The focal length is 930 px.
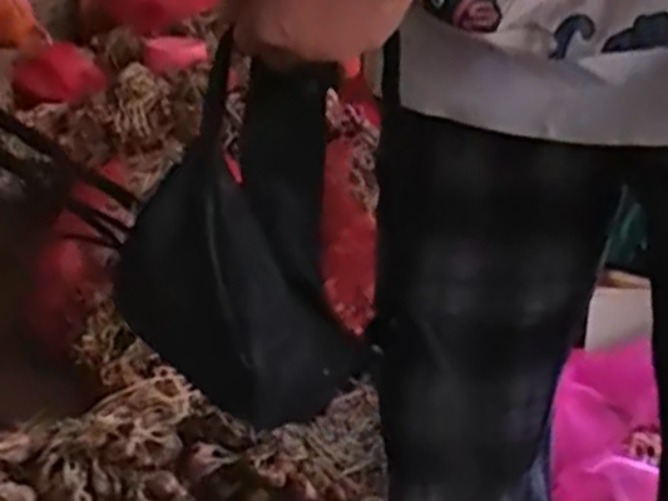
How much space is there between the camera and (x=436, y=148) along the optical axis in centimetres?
62.3

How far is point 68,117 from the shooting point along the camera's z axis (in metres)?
2.163

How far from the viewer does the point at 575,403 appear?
1091mm

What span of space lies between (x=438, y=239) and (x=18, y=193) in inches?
65.44

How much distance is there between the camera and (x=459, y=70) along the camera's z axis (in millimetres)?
593

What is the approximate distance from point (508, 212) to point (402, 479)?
22.3 cm

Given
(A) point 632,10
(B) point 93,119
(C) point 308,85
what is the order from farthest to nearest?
1. (B) point 93,119
2. (C) point 308,85
3. (A) point 632,10

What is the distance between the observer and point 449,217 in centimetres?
63.1

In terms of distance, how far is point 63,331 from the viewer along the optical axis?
1.465m

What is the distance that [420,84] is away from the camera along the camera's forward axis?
1.974 ft

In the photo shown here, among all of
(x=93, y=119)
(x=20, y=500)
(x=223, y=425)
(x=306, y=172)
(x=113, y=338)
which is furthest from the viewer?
(x=93, y=119)

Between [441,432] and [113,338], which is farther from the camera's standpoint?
[113,338]

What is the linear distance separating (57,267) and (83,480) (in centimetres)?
44.8

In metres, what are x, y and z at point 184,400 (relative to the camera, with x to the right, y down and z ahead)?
(-0.202, 0.203, 1.263)

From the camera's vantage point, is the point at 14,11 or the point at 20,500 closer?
the point at 20,500

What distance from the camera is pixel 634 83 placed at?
1.736 ft

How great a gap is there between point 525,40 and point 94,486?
0.766 m

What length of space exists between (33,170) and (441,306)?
1.689m

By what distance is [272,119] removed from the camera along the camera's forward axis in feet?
1.744

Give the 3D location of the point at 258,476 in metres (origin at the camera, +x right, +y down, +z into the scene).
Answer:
(-0.090, 0.269, 1.110)

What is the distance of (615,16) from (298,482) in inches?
30.27

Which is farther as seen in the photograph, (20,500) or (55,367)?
(55,367)

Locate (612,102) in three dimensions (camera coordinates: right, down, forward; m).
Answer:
(0.161, -0.086, 0.539)
